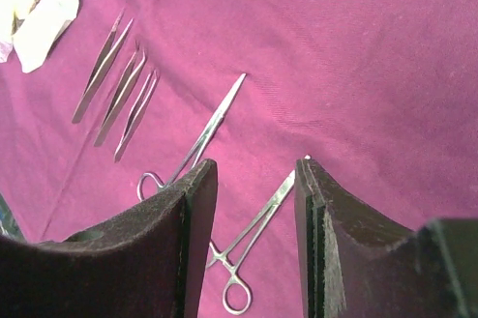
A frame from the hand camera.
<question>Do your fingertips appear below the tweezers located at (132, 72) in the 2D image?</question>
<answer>yes</answer>
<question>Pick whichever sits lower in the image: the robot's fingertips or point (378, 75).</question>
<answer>the robot's fingertips</answer>
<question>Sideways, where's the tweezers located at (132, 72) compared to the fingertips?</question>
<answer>120 mm to the left</answer>
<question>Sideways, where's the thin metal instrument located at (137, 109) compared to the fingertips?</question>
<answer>114 mm to the left</answer>
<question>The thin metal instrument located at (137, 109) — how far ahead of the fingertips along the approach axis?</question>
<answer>about 147 mm</answer>
